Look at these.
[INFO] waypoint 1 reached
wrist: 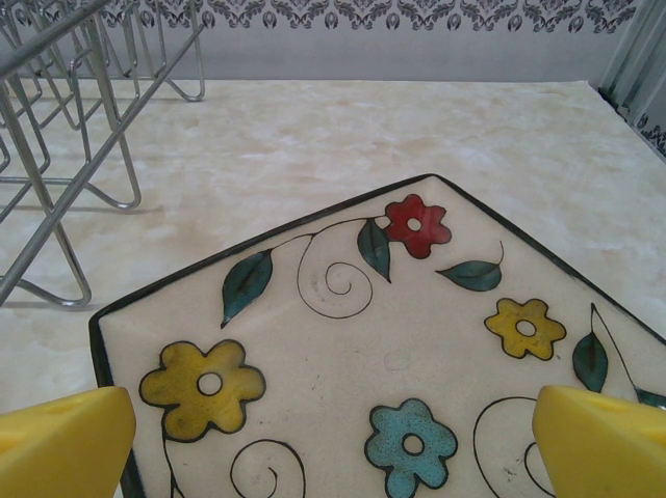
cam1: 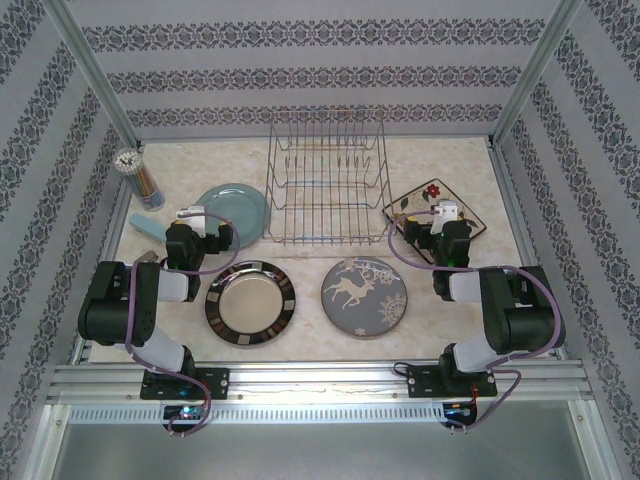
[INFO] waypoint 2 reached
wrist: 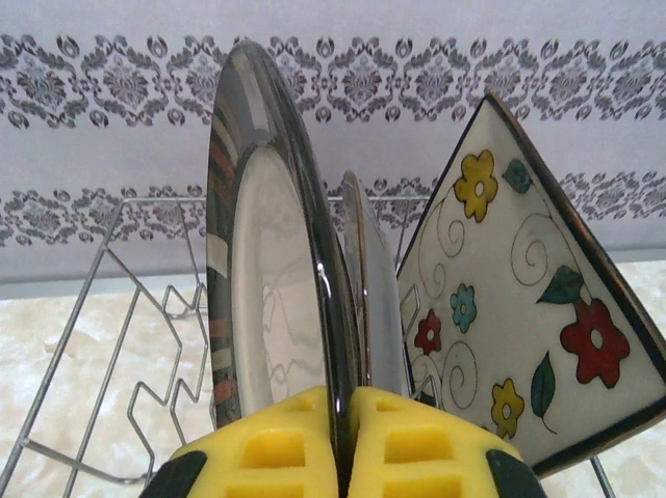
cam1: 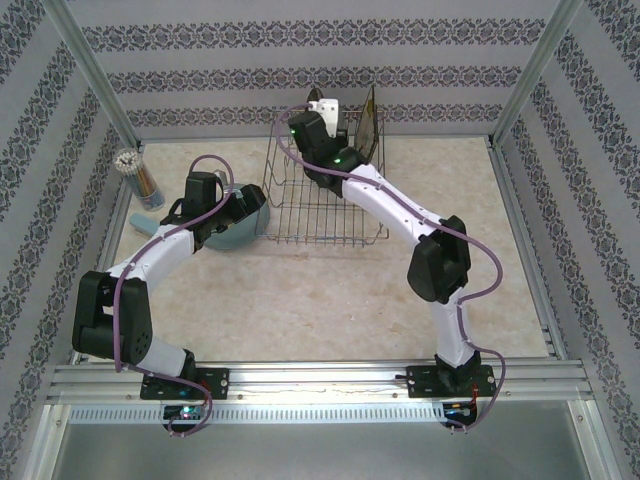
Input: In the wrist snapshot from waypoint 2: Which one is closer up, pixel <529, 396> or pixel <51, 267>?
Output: Pixel <529, 396> is nearer.
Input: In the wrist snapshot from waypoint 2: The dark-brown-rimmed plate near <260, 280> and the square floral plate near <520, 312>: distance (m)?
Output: roughly 0.148 m
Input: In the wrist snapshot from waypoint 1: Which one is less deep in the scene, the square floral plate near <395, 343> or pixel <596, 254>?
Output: The square floral plate near <395, 343> sits closer.
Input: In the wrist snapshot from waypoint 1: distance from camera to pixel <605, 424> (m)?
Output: I'd say 0.074 m.
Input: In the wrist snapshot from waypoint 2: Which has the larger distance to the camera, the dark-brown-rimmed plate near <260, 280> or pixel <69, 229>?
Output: Pixel <69, 229> sits farther back.
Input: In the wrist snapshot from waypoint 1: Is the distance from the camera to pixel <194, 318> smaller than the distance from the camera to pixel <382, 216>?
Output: yes
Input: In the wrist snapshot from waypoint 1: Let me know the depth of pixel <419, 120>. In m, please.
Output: About 0.347 m from the camera.
